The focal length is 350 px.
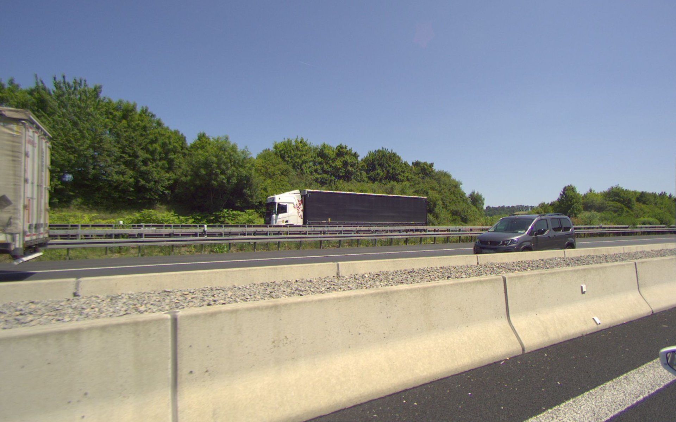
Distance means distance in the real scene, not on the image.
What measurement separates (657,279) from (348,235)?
51.7 ft

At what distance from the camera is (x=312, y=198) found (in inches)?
1156

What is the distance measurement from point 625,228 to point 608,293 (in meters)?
48.9

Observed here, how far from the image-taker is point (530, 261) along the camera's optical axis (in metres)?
7.38

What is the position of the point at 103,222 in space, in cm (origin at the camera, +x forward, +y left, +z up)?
(893, 611, -22)

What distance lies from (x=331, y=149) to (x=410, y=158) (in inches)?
892

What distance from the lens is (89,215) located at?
28.8 ft

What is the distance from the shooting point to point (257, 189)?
134 feet

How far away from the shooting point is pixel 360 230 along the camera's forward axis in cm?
2504

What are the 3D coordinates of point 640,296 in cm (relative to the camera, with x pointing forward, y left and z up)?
(573, -496, -133)

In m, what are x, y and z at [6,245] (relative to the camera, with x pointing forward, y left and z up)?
(8.29, 7.99, -0.74)

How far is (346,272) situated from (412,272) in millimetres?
1129

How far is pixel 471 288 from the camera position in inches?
149

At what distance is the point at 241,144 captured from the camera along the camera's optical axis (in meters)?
38.6

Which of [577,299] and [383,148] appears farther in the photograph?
[383,148]

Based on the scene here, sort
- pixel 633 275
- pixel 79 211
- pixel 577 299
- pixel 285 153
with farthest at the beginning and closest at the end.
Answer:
1. pixel 285 153
2. pixel 79 211
3. pixel 633 275
4. pixel 577 299

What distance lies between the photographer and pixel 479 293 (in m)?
3.83

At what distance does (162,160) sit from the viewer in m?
37.0

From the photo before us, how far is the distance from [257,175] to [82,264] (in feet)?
99.7

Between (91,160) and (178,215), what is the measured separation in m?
28.0

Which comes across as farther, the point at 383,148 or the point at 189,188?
the point at 383,148

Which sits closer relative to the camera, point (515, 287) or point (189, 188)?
point (515, 287)

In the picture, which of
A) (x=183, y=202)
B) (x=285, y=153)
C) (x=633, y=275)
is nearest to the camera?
(x=633, y=275)
